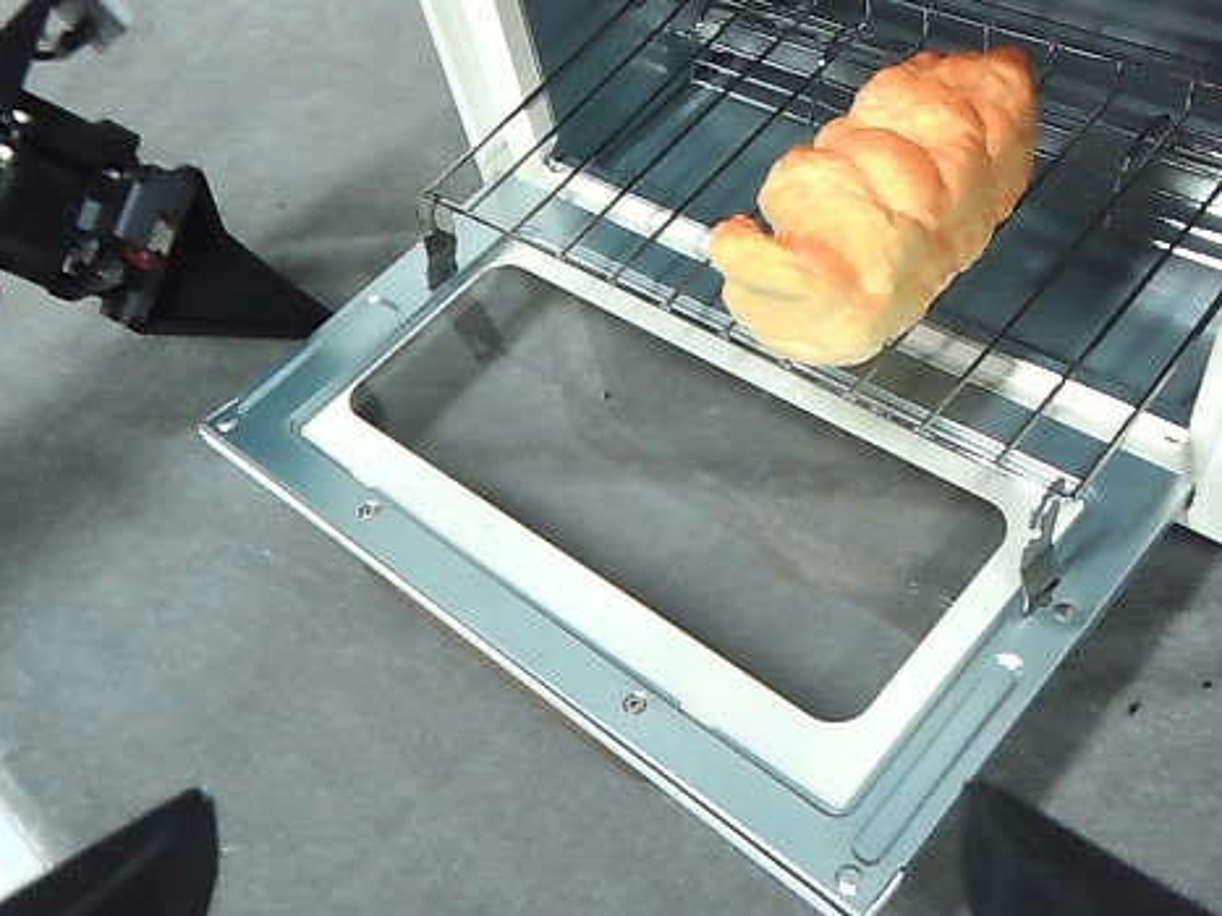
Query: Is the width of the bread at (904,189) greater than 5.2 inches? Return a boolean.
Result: false
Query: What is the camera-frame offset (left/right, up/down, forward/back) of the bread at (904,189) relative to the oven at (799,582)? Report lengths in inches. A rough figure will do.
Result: right by 1, up by 4, back by 3
